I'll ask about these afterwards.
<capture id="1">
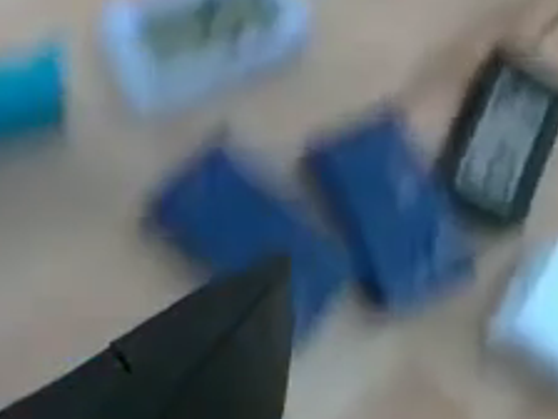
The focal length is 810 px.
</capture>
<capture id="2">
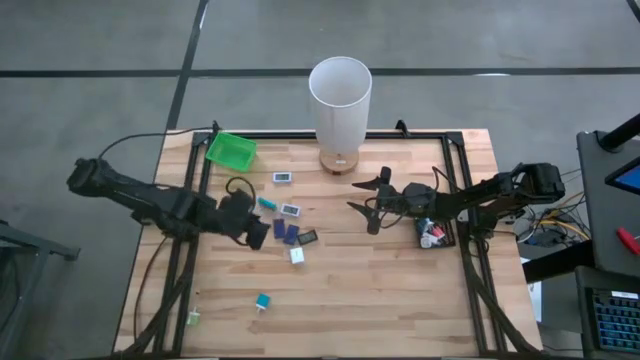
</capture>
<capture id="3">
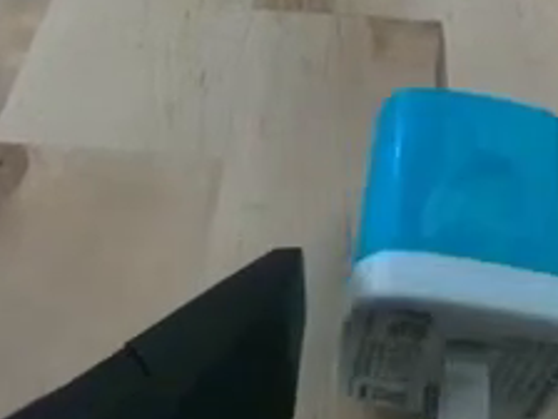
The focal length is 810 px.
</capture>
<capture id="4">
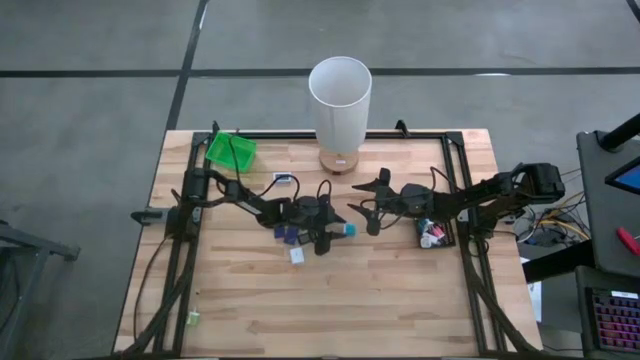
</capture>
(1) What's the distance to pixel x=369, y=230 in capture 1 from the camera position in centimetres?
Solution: Roughly 25 cm
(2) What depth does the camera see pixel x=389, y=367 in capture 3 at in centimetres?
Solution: Roughly 11 cm
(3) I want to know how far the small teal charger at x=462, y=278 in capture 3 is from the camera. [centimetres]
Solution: Roughly 10 cm
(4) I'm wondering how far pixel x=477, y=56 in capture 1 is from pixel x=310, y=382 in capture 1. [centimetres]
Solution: Roughly 13 cm
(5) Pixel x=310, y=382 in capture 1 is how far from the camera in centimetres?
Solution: Roughly 25 cm
